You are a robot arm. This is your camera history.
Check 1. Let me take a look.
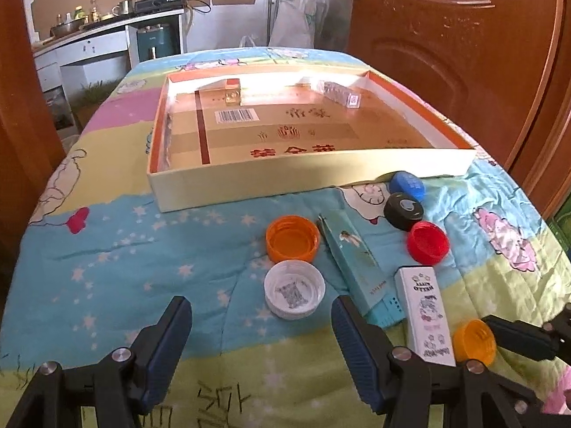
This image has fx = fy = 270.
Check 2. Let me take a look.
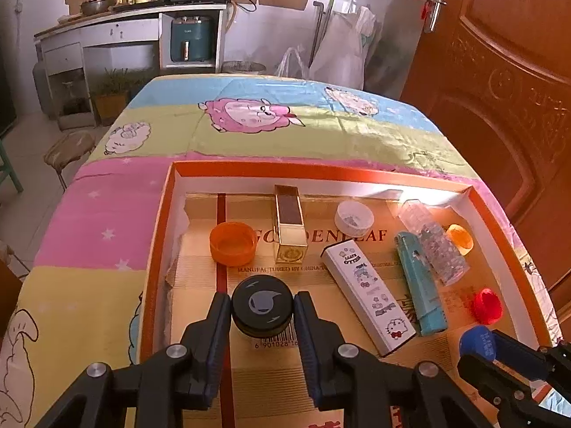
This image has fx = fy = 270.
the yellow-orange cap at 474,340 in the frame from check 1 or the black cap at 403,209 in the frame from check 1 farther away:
the black cap
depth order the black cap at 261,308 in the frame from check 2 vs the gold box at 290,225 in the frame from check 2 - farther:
the gold box
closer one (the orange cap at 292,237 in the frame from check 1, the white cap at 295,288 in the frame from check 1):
the white cap
